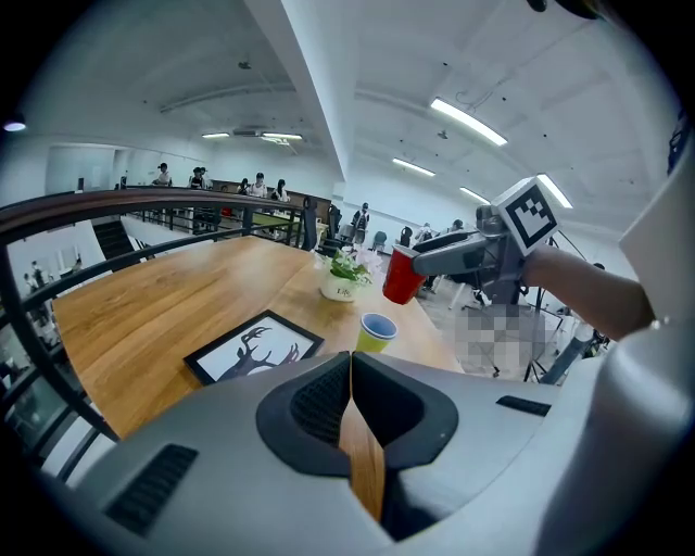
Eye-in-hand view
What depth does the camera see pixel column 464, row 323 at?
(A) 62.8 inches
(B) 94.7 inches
(B) 94.7 inches
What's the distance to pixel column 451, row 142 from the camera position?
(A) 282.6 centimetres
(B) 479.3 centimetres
(A) 282.6 centimetres
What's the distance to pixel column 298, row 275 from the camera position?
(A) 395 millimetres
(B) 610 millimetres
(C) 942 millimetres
(B) 610 millimetres
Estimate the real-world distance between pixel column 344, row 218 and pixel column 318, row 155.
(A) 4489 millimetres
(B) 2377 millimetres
(B) 2377 millimetres
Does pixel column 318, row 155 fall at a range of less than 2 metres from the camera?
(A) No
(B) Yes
(A) No
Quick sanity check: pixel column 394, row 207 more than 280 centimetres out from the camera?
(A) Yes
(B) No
(A) Yes
